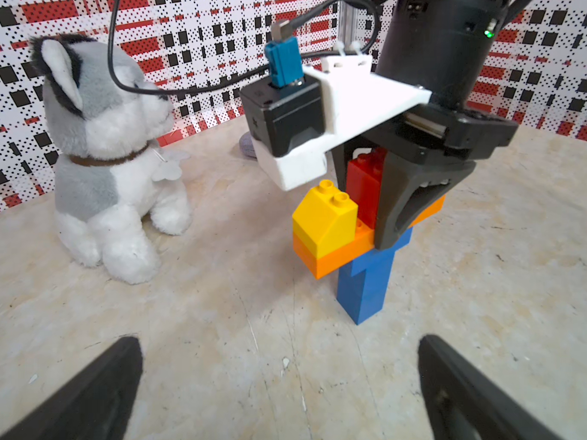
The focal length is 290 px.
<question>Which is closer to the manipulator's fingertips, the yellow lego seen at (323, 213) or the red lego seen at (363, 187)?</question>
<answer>The yellow lego.</answer>
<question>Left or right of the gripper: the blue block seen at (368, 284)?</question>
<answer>Right.</answer>
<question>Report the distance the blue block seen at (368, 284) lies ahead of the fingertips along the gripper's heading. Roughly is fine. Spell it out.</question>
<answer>Twelve centimetres.</answer>
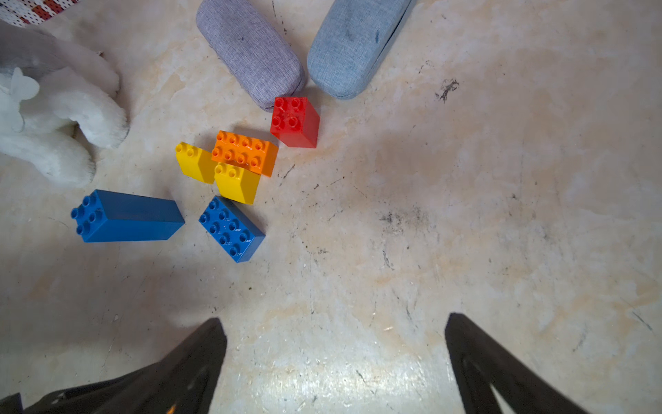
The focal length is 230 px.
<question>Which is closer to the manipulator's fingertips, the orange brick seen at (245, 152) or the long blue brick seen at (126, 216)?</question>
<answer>The orange brick.</answer>
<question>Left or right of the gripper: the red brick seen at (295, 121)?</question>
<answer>Left.</answer>
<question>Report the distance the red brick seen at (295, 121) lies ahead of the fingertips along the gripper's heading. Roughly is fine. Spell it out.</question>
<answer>Fifteen centimetres.</answer>
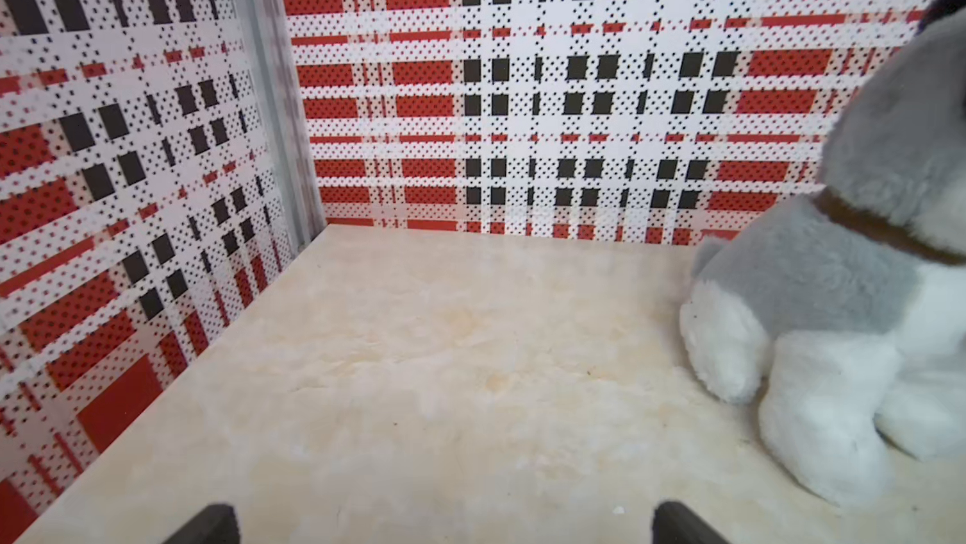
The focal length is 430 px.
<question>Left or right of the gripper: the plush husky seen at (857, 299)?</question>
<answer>Right.</answer>
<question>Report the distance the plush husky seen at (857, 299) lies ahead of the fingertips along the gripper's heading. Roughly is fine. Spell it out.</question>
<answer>Thirteen centimetres.</answer>
